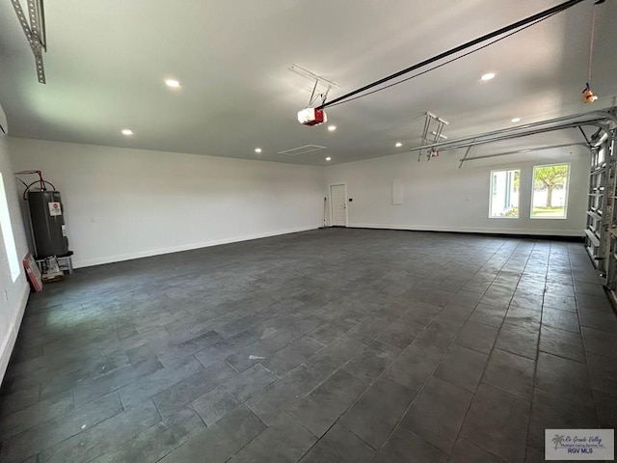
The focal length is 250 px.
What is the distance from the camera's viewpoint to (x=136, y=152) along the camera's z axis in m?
6.34

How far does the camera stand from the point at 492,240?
668 cm

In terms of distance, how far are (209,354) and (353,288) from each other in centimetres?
211

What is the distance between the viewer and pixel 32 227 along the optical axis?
475 centimetres

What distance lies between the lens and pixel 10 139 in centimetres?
483

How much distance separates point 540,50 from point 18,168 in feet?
28.2

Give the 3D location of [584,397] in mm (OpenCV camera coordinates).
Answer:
(1771, 1066, 1589)

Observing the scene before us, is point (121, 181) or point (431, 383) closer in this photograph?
point (431, 383)

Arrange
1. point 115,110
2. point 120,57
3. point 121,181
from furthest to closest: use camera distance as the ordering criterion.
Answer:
point 121,181 > point 115,110 > point 120,57

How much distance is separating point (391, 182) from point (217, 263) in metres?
6.89

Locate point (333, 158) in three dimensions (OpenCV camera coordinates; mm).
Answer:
(916, -2713, 9234)

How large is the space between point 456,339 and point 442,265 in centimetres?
258

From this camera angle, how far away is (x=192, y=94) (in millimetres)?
3299

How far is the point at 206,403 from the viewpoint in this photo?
1.67m

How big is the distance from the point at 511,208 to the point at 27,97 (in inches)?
411

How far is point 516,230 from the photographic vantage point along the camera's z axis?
23.1ft

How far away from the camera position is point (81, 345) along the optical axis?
247cm

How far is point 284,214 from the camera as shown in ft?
32.7

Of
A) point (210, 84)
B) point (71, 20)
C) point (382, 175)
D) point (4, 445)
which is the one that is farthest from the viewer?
point (382, 175)

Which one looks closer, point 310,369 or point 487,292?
point 310,369

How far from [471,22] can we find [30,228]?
785 cm

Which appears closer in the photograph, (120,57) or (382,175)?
(120,57)

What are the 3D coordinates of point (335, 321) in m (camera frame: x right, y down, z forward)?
(0.30, 0.98, 2.71)
